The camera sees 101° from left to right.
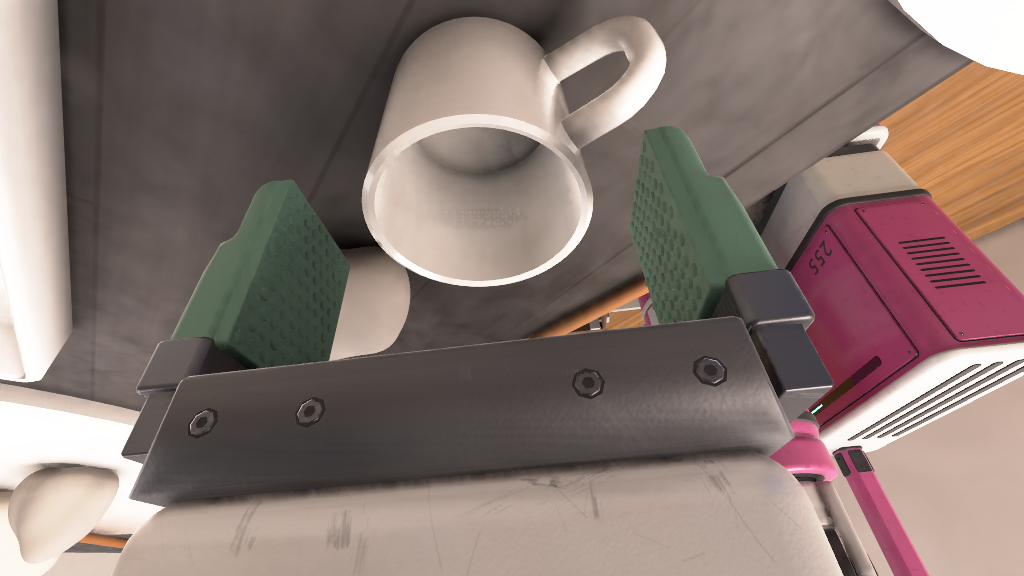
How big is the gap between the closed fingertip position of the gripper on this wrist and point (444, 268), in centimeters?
5.5

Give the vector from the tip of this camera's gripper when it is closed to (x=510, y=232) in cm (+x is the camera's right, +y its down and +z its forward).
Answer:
(1.0, 0.0, 6.4)

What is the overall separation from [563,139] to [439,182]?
9.1cm

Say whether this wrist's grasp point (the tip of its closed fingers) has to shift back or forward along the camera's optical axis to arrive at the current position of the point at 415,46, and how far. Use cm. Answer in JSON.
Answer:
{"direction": "forward", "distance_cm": 3.4}

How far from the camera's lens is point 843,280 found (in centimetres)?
72.1

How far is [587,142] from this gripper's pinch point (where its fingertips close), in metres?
0.043

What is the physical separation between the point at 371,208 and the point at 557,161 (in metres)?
0.084

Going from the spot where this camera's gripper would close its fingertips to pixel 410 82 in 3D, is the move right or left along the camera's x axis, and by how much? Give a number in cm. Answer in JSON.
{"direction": "left", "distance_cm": 2.3}

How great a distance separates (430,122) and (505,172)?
0.326 ft

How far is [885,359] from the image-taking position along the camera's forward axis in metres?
0.651

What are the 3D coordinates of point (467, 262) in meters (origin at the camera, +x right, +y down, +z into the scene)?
(-0.019, -0.011, 0.184)

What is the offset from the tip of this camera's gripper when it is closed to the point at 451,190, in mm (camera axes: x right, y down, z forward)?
(-19, -23, 78)

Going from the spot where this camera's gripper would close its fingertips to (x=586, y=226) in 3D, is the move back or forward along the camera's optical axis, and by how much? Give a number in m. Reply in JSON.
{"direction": "forward", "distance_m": 0.027}

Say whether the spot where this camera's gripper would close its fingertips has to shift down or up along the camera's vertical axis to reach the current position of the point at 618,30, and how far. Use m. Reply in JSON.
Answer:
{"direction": "up", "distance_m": 0.063}

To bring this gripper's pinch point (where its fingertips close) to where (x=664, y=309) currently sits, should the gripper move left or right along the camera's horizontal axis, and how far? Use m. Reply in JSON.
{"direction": "right", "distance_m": 0.050}

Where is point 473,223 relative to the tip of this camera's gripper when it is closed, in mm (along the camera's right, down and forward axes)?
(-7, -5, 69)

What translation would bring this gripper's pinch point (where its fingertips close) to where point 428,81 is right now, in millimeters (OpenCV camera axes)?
(-16, -41, 7)

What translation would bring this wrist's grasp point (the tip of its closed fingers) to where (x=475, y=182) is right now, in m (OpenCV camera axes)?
(-0.008, -0.029, 0.086)

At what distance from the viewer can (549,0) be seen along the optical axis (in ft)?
0.536

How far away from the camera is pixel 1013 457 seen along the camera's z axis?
4.078 ft
